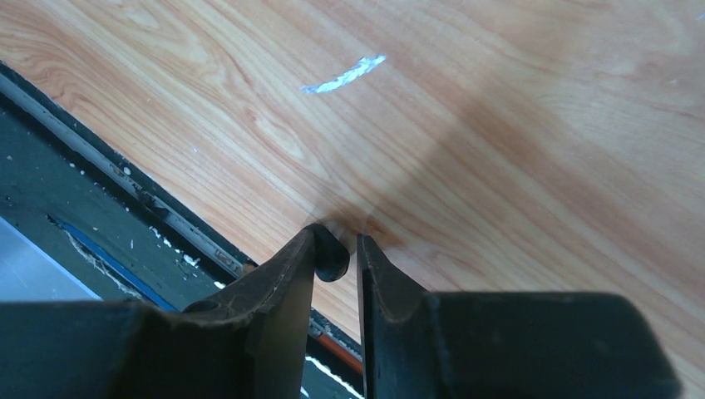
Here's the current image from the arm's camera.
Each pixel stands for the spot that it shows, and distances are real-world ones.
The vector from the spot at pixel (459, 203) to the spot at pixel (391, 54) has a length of 0.055 m.
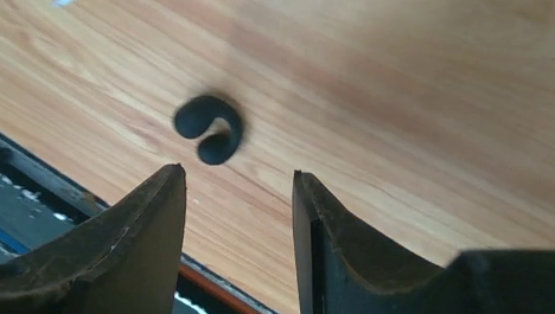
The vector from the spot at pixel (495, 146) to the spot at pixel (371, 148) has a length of 0.037 m.
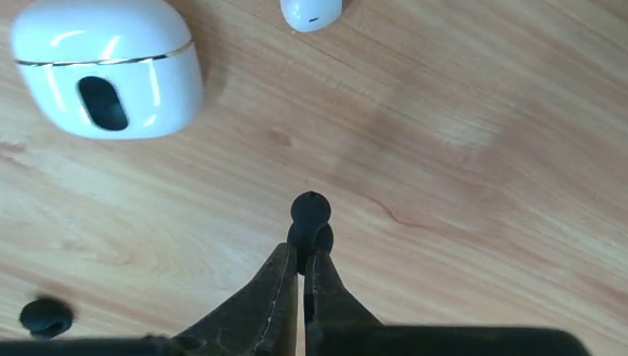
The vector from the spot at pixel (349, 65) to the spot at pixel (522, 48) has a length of 0.054 m.
